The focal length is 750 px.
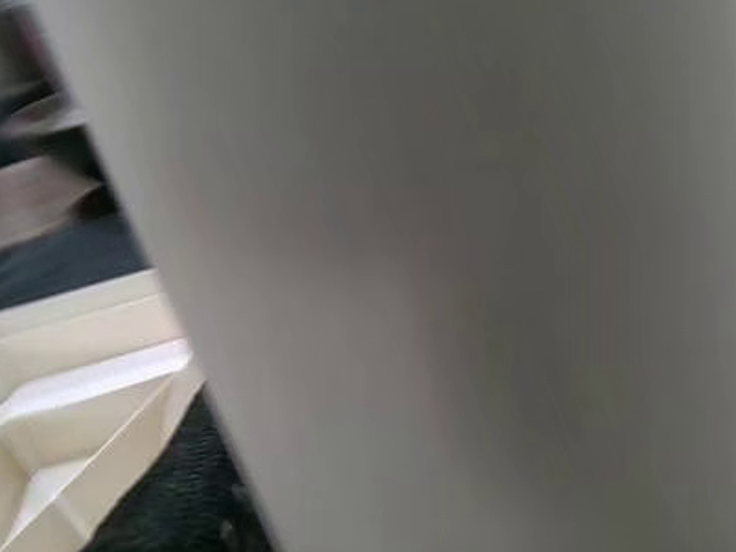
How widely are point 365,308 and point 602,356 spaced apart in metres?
0.022

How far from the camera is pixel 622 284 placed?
0.213ft

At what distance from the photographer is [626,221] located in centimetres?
6.3

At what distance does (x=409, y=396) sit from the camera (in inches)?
2.77

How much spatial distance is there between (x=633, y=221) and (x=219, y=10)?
1.51 inches

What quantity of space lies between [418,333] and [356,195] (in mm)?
14

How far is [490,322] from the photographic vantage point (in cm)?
6.7

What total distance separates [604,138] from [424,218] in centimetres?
1.6

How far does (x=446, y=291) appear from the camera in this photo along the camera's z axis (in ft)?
0.217

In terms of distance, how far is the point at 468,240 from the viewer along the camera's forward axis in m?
0.064

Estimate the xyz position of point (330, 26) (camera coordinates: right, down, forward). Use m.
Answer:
(-0.003, -0.020, 0.060)

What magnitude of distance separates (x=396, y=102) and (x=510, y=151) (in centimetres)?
1.0

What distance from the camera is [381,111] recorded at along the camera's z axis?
62 millimetres

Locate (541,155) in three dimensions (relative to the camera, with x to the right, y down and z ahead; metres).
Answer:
(0.014, -0.010, 0.061)

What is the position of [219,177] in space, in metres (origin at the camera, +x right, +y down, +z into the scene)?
(-0.013, -0.009, 0.069)

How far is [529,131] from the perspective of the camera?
0.061m

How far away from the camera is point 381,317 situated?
0.224ft

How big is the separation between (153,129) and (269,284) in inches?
0.68
